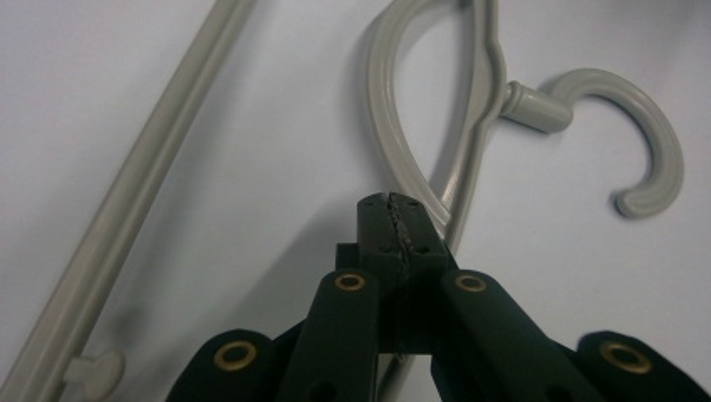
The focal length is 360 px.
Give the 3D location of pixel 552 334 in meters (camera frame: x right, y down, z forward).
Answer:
(0.063, 0.043, 0.115)

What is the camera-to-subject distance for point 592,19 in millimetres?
177

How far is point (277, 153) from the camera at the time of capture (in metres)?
0.122

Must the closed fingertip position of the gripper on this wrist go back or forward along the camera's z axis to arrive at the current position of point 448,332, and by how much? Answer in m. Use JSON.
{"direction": "back", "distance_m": 0.049}

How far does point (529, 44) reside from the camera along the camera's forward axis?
16.2cm

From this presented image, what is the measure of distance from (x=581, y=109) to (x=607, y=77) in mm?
22

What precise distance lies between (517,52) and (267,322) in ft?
0.492

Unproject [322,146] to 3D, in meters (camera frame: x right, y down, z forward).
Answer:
(-0.011, -0.019, 0.126)

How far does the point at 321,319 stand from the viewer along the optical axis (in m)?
0.058

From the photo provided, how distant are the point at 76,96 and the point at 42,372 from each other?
0.085 m

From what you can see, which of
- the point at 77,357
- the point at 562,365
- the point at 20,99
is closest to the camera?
the point at 562,365

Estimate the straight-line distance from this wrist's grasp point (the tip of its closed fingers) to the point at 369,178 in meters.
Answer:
0.016

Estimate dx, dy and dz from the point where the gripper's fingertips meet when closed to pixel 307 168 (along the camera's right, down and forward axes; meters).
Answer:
(-0.026, -0.017, 0.010)

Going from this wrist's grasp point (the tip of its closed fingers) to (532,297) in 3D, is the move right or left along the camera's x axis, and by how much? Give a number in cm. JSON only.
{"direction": "right", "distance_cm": 4.9}

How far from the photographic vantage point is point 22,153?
0.354 ft

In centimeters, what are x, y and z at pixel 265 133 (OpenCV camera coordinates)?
(-3.0, -2.3, 12.4)

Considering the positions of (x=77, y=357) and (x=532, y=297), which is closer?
(x=77, y=357)

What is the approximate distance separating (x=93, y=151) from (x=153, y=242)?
3.6cm

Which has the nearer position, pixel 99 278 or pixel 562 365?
pixel 562 365

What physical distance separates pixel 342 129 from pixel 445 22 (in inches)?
2.90

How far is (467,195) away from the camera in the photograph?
124 millimetres

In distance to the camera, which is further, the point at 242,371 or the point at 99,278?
the point at 99,278

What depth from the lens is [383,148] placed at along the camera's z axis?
11.3 cm

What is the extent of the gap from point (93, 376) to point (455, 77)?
0.487 ft

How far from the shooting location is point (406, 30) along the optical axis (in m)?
0.152

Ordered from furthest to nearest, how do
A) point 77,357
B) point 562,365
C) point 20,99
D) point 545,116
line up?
point 545,116 > point 20,99 > point 77,357 > point 562,365

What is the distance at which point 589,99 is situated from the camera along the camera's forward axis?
0.157 metres
